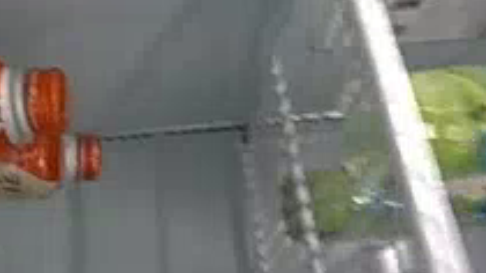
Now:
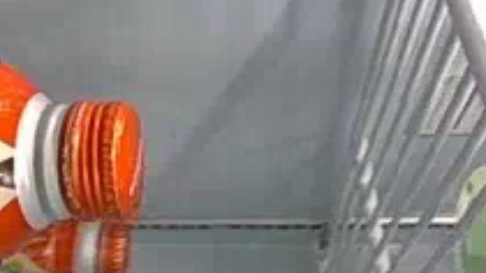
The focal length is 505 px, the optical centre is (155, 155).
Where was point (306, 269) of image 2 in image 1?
[233, 159]
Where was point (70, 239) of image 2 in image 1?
[55, 153]
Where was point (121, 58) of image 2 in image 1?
[88, 0]
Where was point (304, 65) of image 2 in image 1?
[233, 1]
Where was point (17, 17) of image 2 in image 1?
out of view
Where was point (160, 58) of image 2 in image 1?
out of view
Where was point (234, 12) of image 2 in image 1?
out of view
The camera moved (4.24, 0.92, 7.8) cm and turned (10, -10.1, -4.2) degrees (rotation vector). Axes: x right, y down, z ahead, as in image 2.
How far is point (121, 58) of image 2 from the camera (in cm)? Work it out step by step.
Match in image 1: (88, 0)
Lens distortion: small
Without the rotation = (88, 0) rotated by (-10, 10.1, 4.2) degrees = (186, 92)
Shift in x = 186 − 121 = 65 px
Pixels from centre = 186 − 155 = 31 px
Depth = (focal length × move right − pixels from centre × move ahead) ÷ shift = (505 × 4.24 − 31 × 7.8) ÷ 65 = (2141.2 − 241.8) ÷ 65 = 1899.4 ÷ 65 = 29.2 cm
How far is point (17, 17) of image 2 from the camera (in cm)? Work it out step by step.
Match in image 1: out of view, so can't triangulate
Depth ≈ 27.0 cm
